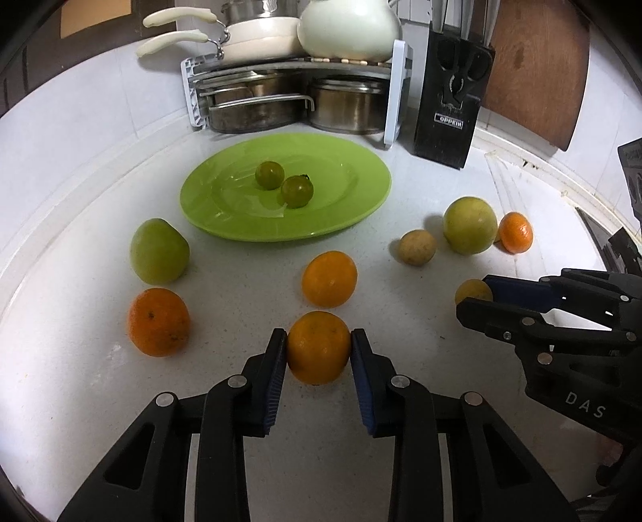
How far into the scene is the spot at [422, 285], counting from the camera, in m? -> 0.168
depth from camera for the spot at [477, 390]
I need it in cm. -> 11.6
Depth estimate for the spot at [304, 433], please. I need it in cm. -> 10.7
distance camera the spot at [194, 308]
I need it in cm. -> 15.4
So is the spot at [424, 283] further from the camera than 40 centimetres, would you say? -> no
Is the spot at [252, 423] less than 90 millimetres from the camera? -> yes
